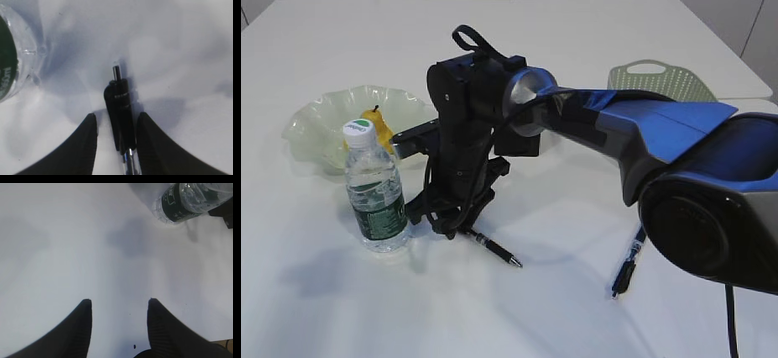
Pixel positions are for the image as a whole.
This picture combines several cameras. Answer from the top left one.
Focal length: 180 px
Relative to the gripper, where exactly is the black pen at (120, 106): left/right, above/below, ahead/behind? 0.3 cm to the right, 1.3 cm up and 0.6 cm back from the fingertips.
